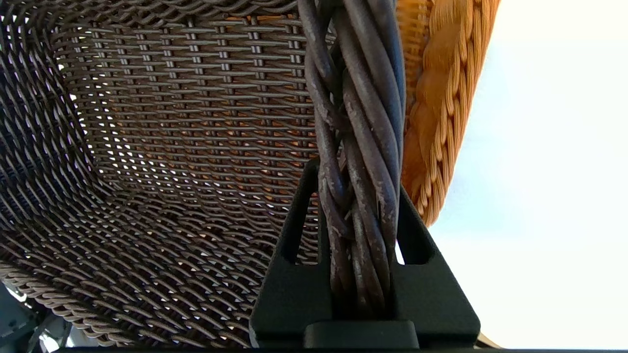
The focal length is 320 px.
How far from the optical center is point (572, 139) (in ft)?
0.77

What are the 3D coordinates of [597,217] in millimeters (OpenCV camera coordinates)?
(222, 31, 247)

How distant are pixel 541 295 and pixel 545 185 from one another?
0.11 metres

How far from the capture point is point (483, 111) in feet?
0.84

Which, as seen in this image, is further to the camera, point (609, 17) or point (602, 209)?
point (602, 209)

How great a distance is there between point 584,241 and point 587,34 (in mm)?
160

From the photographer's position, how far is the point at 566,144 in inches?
9.41

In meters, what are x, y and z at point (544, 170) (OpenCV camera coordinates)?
(0.185, -0.006, 0.252)

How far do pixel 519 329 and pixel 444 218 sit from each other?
0.14m

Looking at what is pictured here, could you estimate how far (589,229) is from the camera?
25.2cm

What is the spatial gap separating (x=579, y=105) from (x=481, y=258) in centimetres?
15.3

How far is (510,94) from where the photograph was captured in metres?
0.24

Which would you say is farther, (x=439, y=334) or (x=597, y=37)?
(x=597, y=37)

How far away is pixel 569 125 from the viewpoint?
0.767ft

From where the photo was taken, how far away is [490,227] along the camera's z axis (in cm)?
28.8

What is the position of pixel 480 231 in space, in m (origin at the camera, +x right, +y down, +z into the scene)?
(0.154, 0.050, 0.294)

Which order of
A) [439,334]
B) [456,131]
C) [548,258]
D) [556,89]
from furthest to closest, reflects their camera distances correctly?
[548,258], [556,89], [456,131], [439,334]

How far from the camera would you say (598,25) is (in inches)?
8.20

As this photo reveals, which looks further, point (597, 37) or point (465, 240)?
point (465, 240)

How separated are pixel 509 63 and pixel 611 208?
136 mm

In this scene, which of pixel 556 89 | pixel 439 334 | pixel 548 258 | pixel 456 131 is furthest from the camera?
pixel 548 258

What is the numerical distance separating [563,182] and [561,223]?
0.04m

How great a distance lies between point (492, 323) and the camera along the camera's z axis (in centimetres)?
32.2
